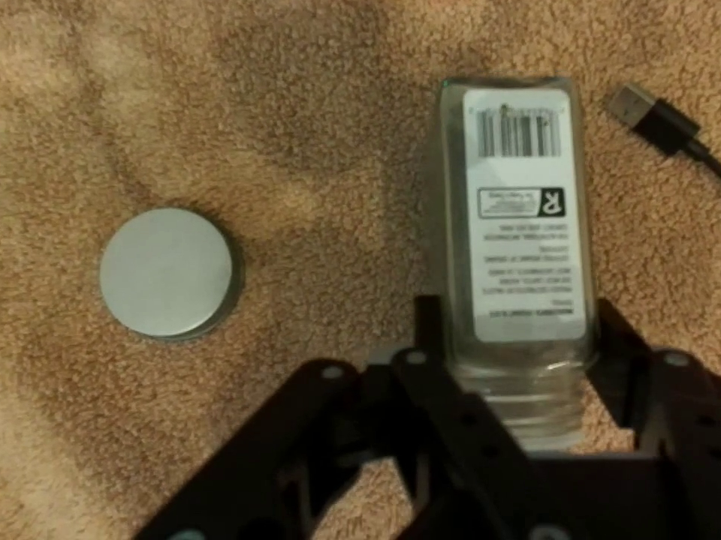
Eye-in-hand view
[INFO] pixel (131, 448) z-depth: 185 millimeters
[INFO] the bottle at pixel (517, 225) depth: 146 millimeters
[INFO] farther-by pixel (220, 138) vs pixel (269, 481): 110 millimeters
[INFO] pixel (615, 46) depth estimate: 195 millimeters
